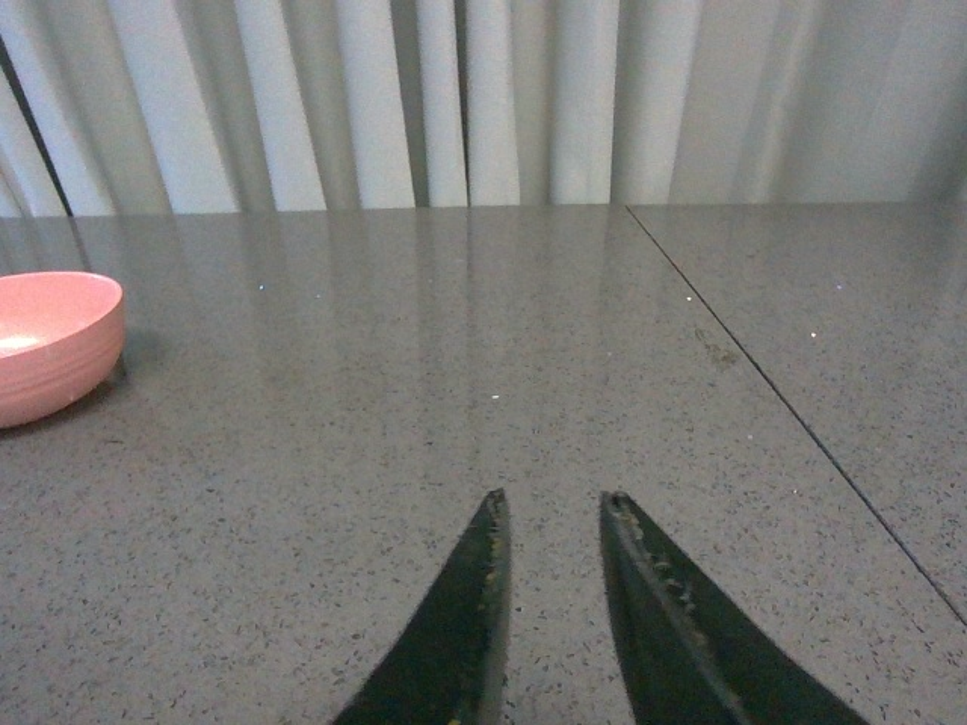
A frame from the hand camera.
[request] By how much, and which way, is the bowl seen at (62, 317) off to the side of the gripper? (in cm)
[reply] Left: 29.0 centimetres.
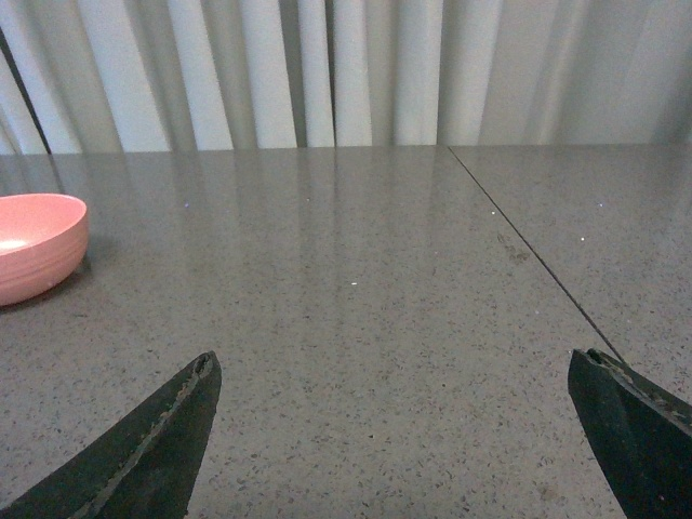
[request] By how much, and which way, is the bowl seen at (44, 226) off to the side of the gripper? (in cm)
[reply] Left: 29.1 centimetres.
